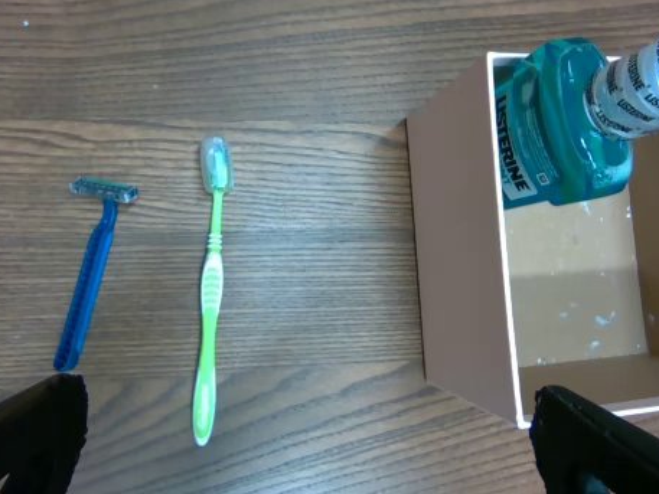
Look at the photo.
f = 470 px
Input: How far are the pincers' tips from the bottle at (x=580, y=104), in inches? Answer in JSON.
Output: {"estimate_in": 7}
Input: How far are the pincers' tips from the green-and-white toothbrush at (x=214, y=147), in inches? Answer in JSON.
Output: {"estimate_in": 8}
